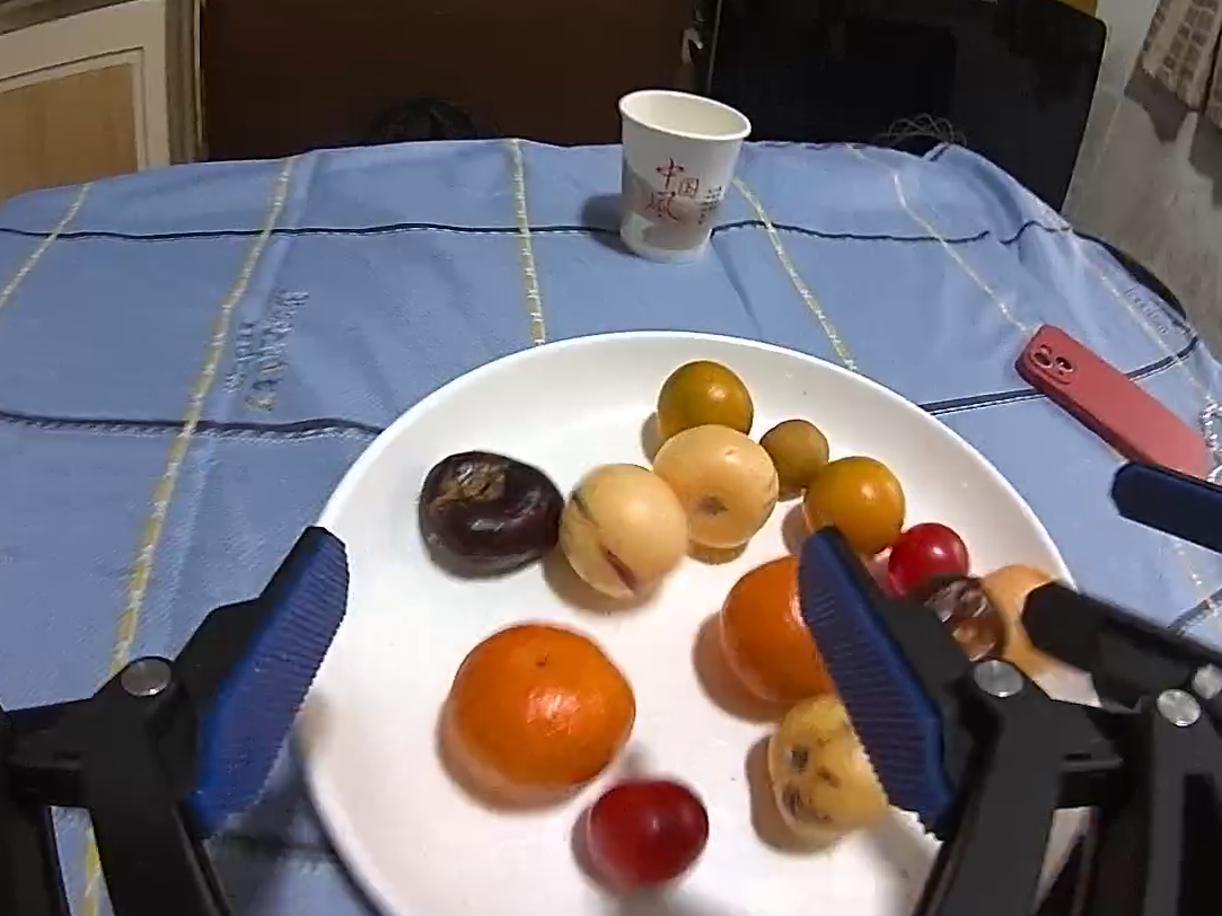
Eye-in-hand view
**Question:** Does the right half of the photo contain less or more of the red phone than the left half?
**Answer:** more

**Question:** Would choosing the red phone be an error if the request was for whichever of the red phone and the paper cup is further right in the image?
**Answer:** no

